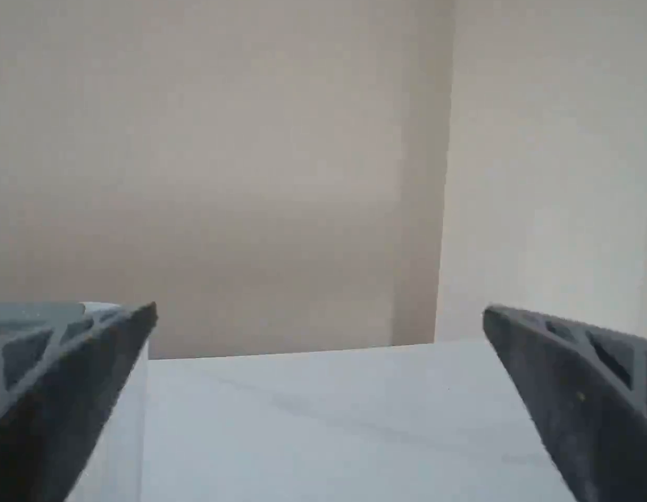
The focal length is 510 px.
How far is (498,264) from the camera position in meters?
0.998

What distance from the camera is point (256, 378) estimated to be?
2.381 ft

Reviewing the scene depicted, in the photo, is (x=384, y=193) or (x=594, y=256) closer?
(x=594, y=256)

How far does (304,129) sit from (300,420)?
61.3 centimetres

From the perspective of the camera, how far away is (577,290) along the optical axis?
805 mm

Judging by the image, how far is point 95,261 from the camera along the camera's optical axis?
0.991 m

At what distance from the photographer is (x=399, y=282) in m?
1.190

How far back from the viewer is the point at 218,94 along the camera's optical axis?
0.980m

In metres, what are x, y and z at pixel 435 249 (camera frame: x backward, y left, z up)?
(-1.194, -0.263, -0.002)

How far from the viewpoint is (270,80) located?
999 mm

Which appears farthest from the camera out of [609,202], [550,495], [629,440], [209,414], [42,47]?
[42,47]

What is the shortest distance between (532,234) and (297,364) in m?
0.471

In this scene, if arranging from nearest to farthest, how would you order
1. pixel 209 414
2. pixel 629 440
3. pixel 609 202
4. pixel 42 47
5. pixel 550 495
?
pixel 629 440, pixel 550 495, pixel 209 414, pixel 609 202, pixel 42 47

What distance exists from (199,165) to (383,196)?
407 millimetres

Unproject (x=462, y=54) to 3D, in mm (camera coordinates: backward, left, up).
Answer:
(-1052, -305, 422)

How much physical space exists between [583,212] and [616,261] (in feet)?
0.314

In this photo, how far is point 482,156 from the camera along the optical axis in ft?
3.326

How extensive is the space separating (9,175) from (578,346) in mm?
1052

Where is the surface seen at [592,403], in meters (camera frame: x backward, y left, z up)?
(-0.079, -0.042, -0.025)

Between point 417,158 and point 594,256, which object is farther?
point 417,158

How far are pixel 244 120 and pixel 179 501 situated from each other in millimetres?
721

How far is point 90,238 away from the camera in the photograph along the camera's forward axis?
978 millimetres

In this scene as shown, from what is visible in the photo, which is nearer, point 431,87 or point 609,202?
point 609,202
